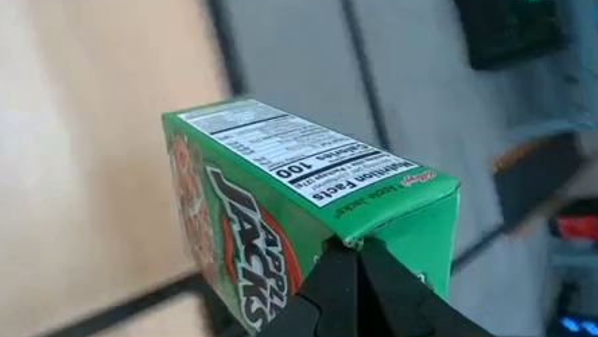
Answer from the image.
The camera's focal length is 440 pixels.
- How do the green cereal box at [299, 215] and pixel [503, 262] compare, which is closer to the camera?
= green cereal box at [299, 215]
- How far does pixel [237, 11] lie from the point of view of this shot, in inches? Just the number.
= 60
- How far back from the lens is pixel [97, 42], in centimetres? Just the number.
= 25
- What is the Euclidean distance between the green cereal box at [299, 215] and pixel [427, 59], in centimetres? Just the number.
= 226
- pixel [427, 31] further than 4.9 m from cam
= No.
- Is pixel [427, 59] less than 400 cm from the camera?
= Yes.
